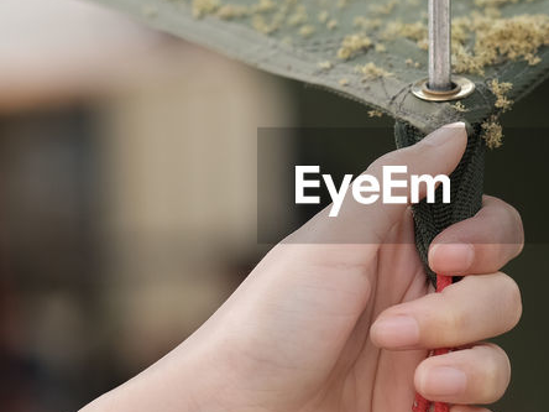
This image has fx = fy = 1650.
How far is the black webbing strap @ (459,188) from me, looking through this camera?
54.2 cm
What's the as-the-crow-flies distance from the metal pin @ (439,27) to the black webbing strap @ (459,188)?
6.4 cm
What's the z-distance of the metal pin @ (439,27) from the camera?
50.1 cm
